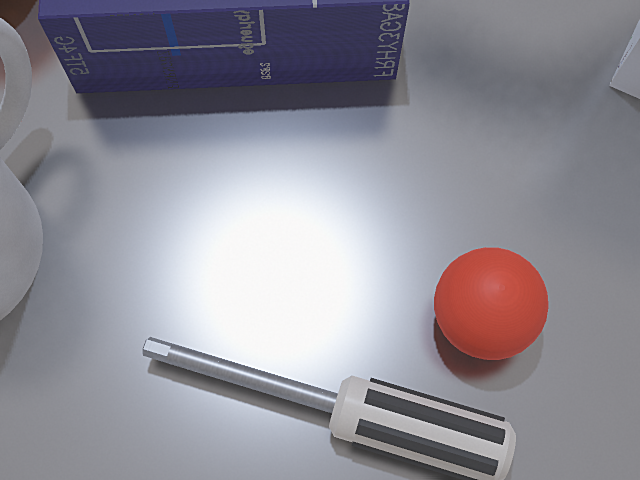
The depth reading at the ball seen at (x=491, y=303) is 31.3 centimetres.
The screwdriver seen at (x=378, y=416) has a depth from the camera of 31.7 centimetres.
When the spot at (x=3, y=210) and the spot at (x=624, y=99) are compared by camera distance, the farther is the spot at (x=624, y=99).
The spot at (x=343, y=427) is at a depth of 31.9 centimetres.
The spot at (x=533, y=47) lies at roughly 39.7 centimetres from the camera.
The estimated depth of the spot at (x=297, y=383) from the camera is 32.9 centimetres.
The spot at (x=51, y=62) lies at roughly 39.2 centimetres from the camera.
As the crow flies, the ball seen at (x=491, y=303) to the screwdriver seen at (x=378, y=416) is 5.8 centimetres.
